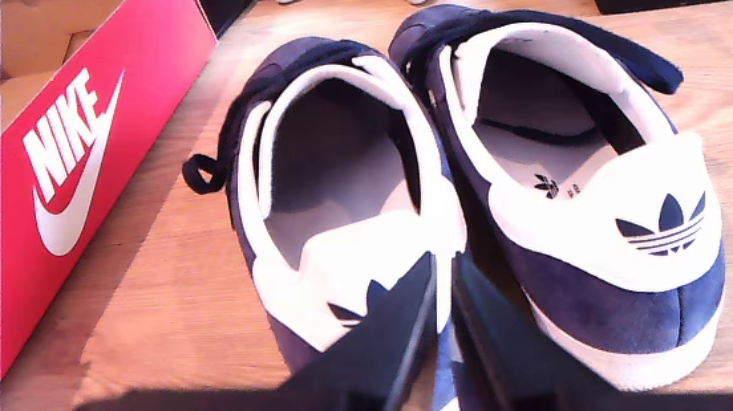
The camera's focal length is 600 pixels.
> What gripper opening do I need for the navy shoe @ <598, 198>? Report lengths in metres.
0.078 m.
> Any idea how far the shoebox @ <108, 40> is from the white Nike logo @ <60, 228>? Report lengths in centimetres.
10.8 cm.
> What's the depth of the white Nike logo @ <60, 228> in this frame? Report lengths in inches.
11.7 in.
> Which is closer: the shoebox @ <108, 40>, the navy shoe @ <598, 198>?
The navy shoe.
